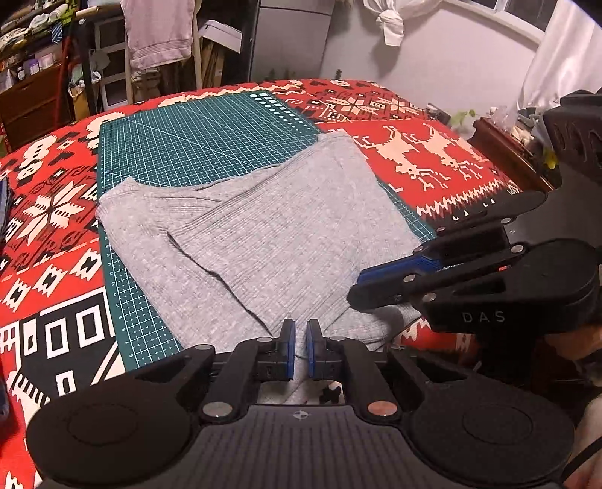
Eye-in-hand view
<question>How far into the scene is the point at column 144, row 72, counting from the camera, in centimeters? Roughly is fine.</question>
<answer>110cm</answer>
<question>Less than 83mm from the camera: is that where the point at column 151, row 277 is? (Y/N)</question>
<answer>N</answer>
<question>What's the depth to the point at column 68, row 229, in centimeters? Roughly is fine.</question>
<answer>19cm</answer>
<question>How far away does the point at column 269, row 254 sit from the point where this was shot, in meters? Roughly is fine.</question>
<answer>0.19m</answer>
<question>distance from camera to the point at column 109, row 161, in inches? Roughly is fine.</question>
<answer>10in</answer>
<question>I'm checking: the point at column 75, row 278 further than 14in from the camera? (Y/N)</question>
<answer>N</answer>
